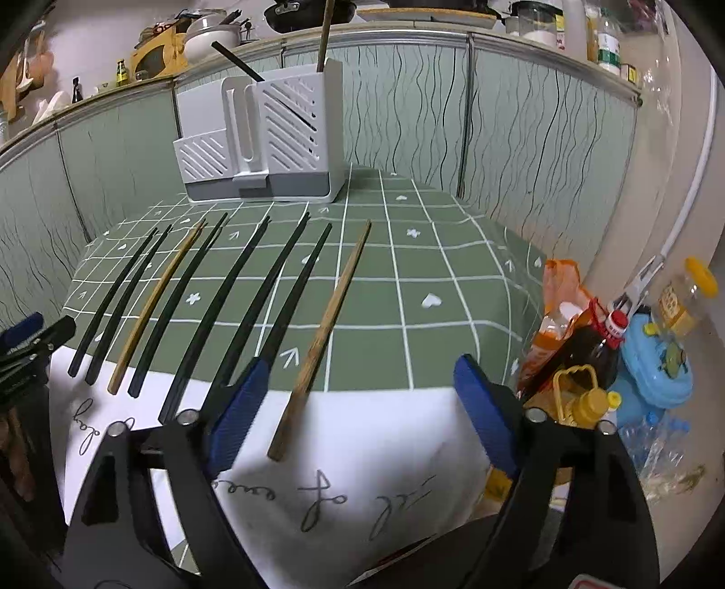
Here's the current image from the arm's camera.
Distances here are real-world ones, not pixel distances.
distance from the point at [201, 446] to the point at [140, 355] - 155 mm
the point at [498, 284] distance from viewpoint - 215 mm
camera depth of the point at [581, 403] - 251 mm
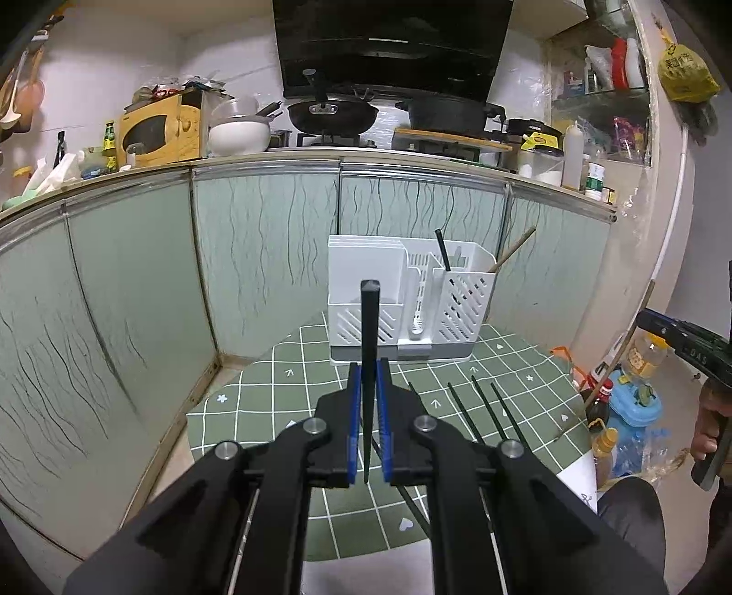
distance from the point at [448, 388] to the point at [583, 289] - 733 mm
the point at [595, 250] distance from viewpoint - 684 mm
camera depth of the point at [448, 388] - 395 mm
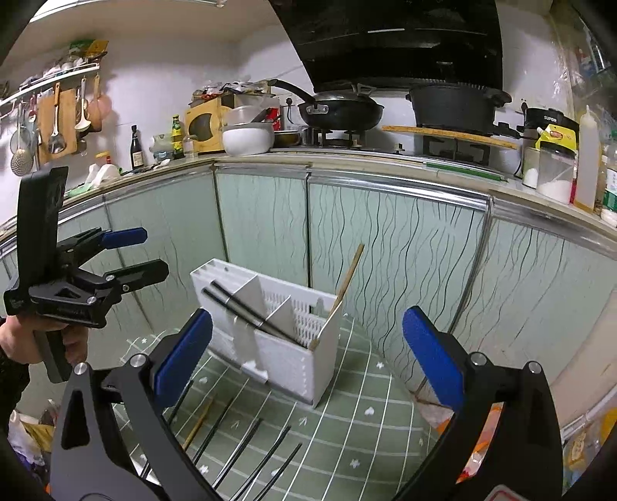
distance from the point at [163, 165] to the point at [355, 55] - 904 mm
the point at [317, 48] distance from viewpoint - 783 mm
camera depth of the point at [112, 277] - 122 mm
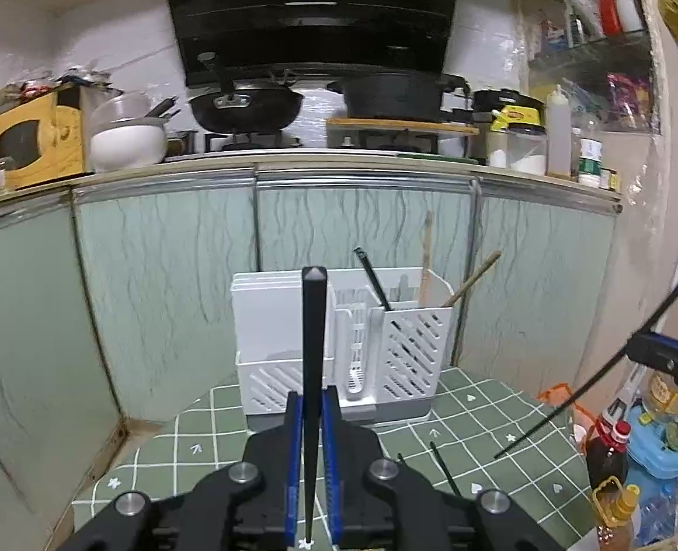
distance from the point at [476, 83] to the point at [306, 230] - 966 mm
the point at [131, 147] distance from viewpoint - 644 mm
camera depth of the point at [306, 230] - 720 mm
